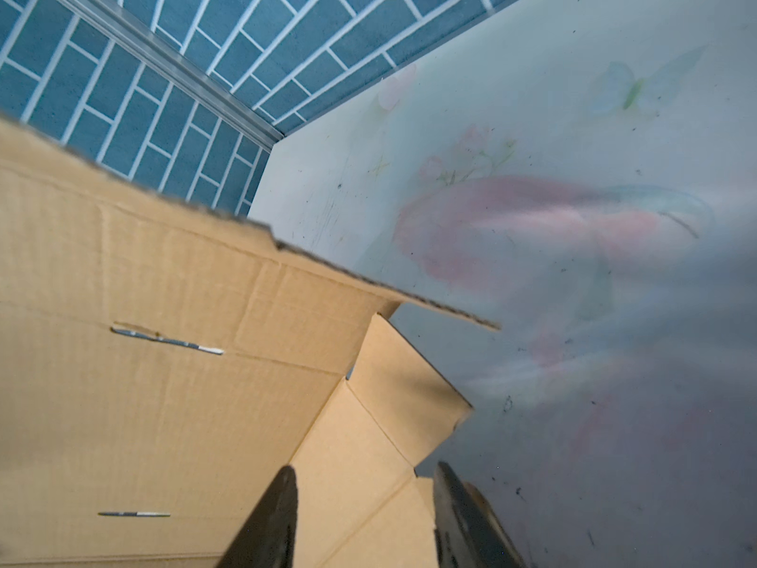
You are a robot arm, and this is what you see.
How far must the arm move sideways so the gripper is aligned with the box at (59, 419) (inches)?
Left by 4.8 in

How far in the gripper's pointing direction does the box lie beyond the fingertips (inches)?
1.4 in

